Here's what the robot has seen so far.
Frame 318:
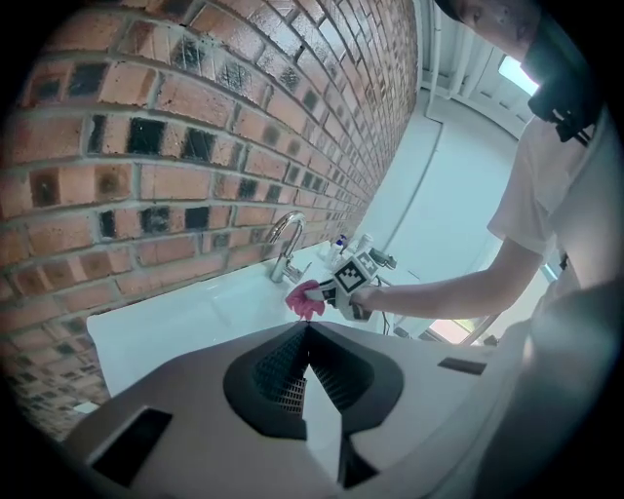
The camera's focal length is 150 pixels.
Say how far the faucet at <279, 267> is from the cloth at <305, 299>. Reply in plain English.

Measured in 3D, the distance from the faucet at <279, 267> to the cloth at <305, 299> is 0.137 m.

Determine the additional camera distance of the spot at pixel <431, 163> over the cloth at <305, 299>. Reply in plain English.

The depth of the spot at pixel <431, 163> minus the depth of the cloth at <305, 299> comes out to 0.723 m.

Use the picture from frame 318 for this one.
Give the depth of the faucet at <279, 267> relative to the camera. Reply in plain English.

The faucet at <279, 267> sits 0.468 m from the camera.

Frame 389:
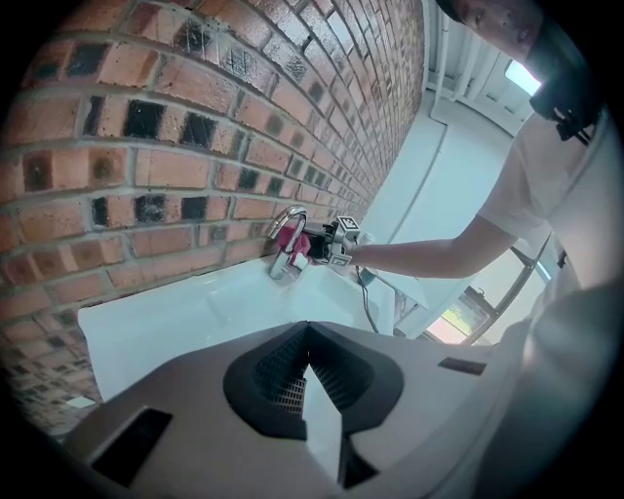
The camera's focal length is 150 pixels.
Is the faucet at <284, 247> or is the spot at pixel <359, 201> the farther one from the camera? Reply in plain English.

Between the faucet at <284, 247> and the spot at pixel <359, 201>, the more distant from the lens is the spot at pixel <359, 201>.

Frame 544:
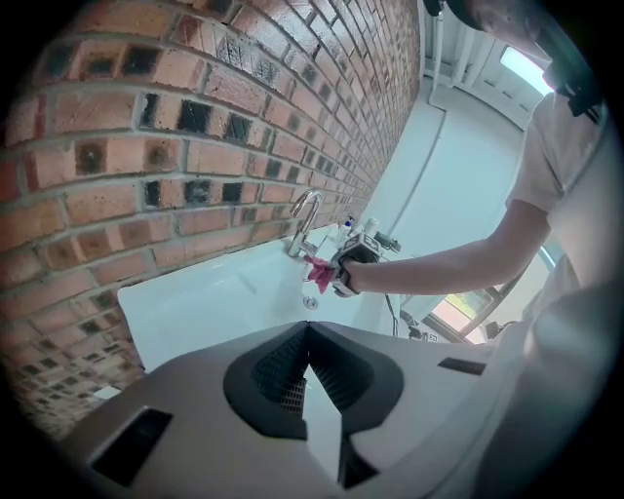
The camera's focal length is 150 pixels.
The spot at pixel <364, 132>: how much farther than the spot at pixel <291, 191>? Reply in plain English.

In this image, the spot at pixel <364, 132> is behind the spot at pixel <291, 191> by roughly 0.126 m.

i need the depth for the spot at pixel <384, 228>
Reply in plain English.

In this image, the depth of the spot at pixel <384, 228> is roughly 1.569 m.

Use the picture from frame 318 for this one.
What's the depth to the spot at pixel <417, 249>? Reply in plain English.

From where the picture was taken, the spot at pixel <417, 249> is about 1.355 m away.

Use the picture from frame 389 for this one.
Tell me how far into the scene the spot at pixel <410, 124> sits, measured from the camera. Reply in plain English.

Seen from the camera, the spot at pixel <410, 124> lies at a depth of 1.068 m.

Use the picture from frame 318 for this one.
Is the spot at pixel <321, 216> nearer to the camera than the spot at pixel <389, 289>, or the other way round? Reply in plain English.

Checking the spot at pixel <389, 289> against the spot at pixel <321, 216>, the one with less depth is the spot at pixel <389, 289>.

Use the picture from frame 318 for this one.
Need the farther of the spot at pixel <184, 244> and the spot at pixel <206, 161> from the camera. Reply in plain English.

Seen from the camera, of the spot at pixel <184, 244> and the spot at pixel <206, 161> the further one is the spot at pixel <184, 244>.

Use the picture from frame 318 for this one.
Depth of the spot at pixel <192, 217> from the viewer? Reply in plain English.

The estimated depth of the spot at pixel <192, 217> from the camera is 0.222 m.

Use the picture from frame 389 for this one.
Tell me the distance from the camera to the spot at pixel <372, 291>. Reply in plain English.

The picture puts the spot at pixel <372, 291> at a depth of 0.695 m.

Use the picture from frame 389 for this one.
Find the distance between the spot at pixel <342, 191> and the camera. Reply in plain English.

The estimated depth of the spot at pixel <342, 191> from the camera is 0.688 m.

